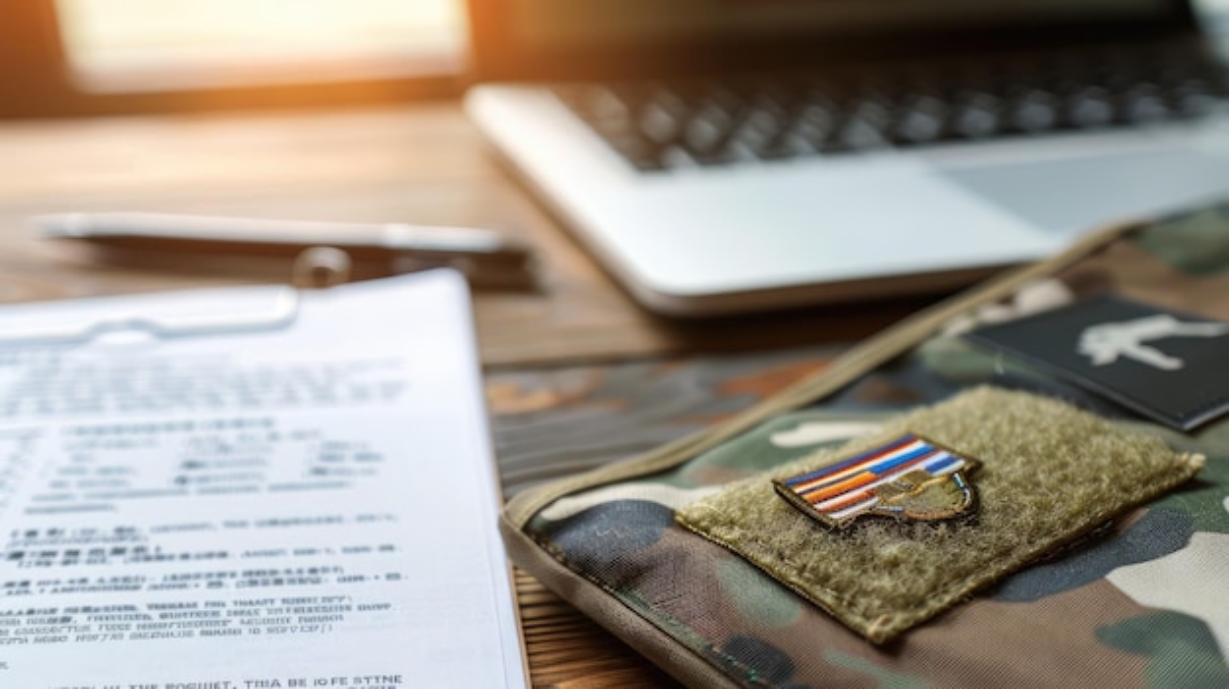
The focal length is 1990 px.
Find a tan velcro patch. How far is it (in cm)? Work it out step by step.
Position in the image: (961, 546)
Edge pixels: (694, 530), (1200, 456)
Apparent size = sqrt((1200 - 694)**2 + (530 - 456)**2) = 511 px
Actual size ~ 9.2 cm
Distance = focal length * actual size / apparent size = 1990 * 9.2 / 511 = 35.8 cm
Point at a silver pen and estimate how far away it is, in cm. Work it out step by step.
Position in the image: (301, 236)
Edge pixels: (34, 220), (529, 256)
Apparent size = sqrt((529 - 34)**2 + (256 - 220)**2) = 496 px
Actual size ~ 13.3 cm
Distance = focal length * actual size / apparent size = 1990 * 13.3 / 496 = 53.4 cm
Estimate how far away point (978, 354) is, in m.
0.43
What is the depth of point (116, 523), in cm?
39.0
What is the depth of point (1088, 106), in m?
0.62
